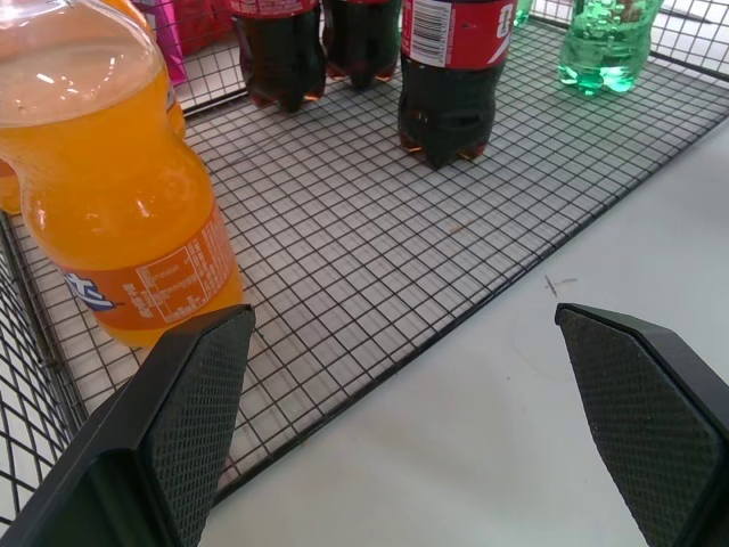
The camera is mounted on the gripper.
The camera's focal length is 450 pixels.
What distance separates the orange bottle near (115,205) from the camera? A rough figure will do. Write numbers in words.
=> one hundred thirty-nine millimetres
Estimate the distance that separates the orange bottle near (115,205) and the spot at (630,438). A rough figure will do. Write numbers in words.
=> one hundred forty-six millimetres
Determine whether the spot at (191,256) is located at a distance greater than 400 millimetres from the camera.
=> nope
Identify the one closer to the camera: the spot at (630,438) or the spot at (414,426).
=> the spot at (630,438)
